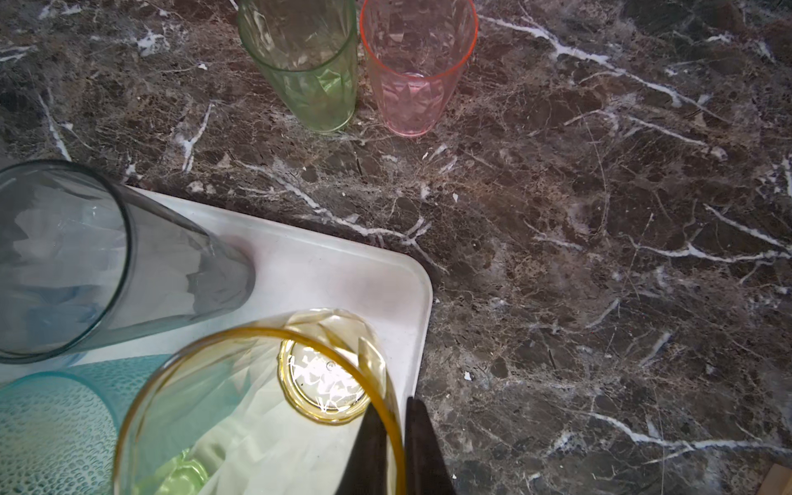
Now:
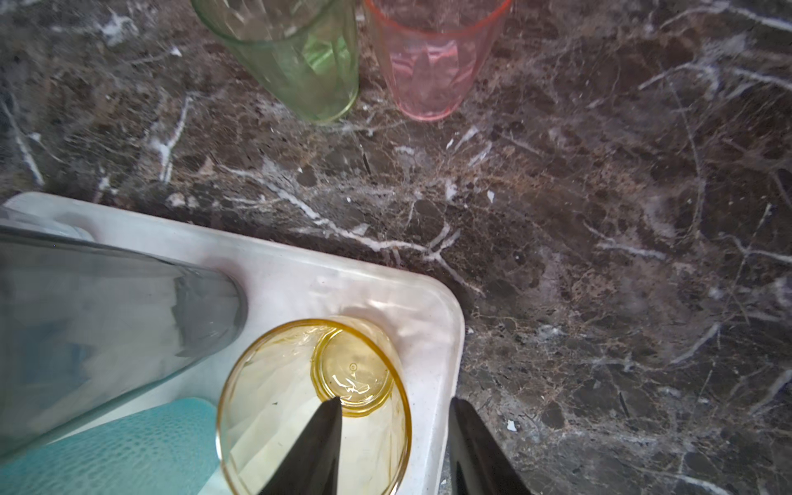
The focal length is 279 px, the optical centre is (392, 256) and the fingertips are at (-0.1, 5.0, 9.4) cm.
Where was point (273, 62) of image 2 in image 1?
[298, 85]
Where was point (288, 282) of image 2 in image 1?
[291, 258]
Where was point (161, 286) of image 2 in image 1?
[188, 253]
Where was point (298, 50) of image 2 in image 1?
[317, 78]
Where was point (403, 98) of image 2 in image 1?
[390, 118]
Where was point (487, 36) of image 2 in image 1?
[453, 78]
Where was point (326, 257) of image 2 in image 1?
[323, 237]
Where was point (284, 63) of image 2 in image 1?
[305, 86]
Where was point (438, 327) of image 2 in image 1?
[412, 296]
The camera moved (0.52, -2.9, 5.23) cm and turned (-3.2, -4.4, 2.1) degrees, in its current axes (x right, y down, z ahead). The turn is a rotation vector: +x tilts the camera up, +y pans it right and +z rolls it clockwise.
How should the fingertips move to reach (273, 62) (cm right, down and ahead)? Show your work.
In image 1: (298, 85)
Lens distortion: small
Corrected for the turn = (298, 85) rotated by (3.2, 4.4, -2.1) degrees = (312, 71)
Disparity in x = 312 - 273 = 39 px
Pixels from centre = 312 - 392 = -80 px
Depth = (focal length × move right - pixels from centre × move ahead) / disparity = (279 × 0.52 - (-80) × 5.23) / 39 = (145.08 - (-418.4)) / 39 = 563.48 / 39 = 14.4 cm
Right of the camera ≈ -6.1 cm
Down from the camera ≈ -9.4 cm
Offset = (right, down, depth) - fingertips = (-6.1, -9.4, 14.4) - (-0.1, 5.0, 9.4) = (-6.0, -14.4, 5.0) cm
Would closing now pinch that exact spot? no
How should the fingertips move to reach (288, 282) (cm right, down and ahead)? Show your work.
In image 1: (291, 258)
Lens distortion: small
Corrected for the turn = (291, 258) rotated by (3.2, 4.4, -2.1) degrees = (314, 246)
Disparity in y = 246 - 282 = -36 px
Pixels from centre = 246 - 256 = -10 px
Depth = (focal length × move down - pixels from centre × move ahead) / disparity = (279 × (-2.9) - (-10) × 5.23) / (-36) = (-809.1 - (-52.3)) / (-36) = -756.8 / (-36) = 21.0 cm
Right of the camera = (x - centre x) × depth / focal length = (288 - 392) × 21.0 / 279 = -7.8 cm
Down from the camera = (y - centre y) × depth / focal length = (282 - 256) × 21.0 / 279 = 2.0 cm
Offset = (right, down, depth) - fingertips = (-7.8, 2.0, 21.0) - (-0.1, 5.0, 9.4) = (-7.7, -3.0, 11.6) cm
Would closing now pinch that exact spot? no
